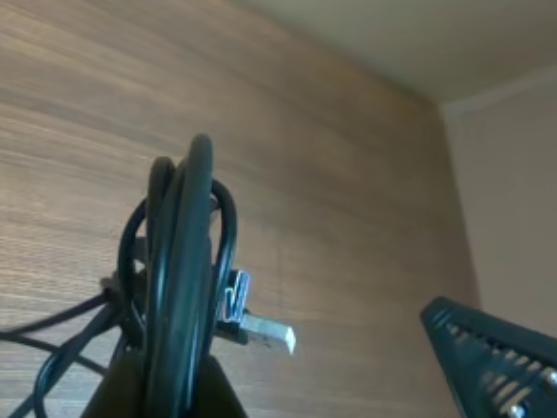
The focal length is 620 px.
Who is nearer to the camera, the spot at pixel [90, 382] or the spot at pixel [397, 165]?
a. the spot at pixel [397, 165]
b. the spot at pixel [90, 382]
b.
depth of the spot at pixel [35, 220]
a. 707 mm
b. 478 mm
b.
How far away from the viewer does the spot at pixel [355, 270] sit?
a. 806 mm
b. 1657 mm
a.
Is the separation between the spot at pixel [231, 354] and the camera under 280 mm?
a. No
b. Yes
a.
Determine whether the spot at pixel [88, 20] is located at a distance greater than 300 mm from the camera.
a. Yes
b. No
a.
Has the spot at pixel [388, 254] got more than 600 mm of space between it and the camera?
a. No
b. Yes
b.
